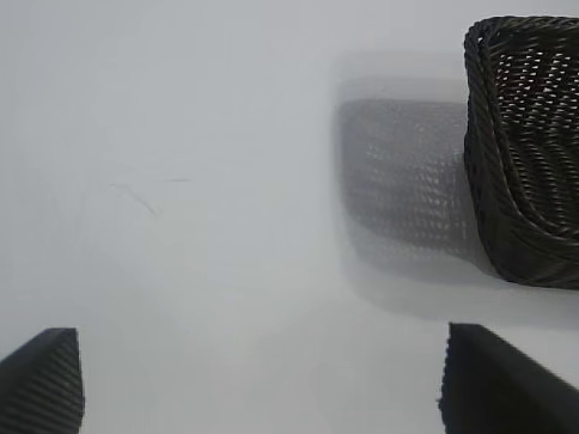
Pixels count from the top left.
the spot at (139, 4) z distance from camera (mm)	590
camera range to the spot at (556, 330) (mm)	403
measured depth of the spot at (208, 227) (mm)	430
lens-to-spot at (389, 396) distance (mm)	364
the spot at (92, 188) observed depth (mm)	442
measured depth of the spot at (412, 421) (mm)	356
